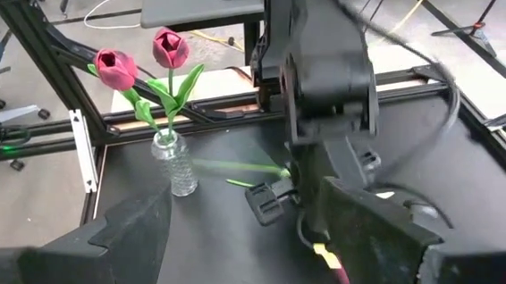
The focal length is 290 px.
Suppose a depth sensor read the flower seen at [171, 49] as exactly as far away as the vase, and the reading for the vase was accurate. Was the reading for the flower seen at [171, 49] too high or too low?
too high

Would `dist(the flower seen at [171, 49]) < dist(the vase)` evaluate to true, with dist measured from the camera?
yes

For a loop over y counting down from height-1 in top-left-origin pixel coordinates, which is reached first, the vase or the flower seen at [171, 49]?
the vase

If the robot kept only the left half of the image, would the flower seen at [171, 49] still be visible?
yes

